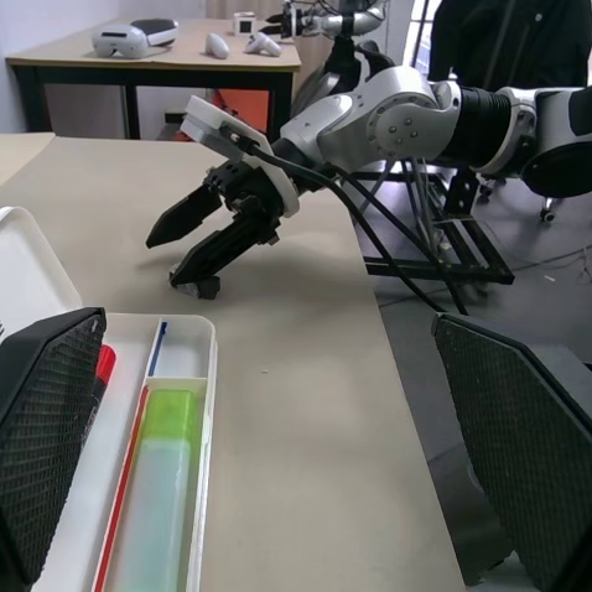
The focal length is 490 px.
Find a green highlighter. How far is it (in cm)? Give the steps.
Location: (151, 529)
Endpoints: (130, 488), (186, 495)
Span in pixels = √((186 - 130)² + (495 - 488)²) = 56 px
True span ≈ 2.5 cm
Depth = focal length × true span / span in pixels = 490 × 2.5 / 56 = 21.9 cm
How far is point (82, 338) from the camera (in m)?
0.091
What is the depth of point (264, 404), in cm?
27.9
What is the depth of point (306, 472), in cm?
24.3
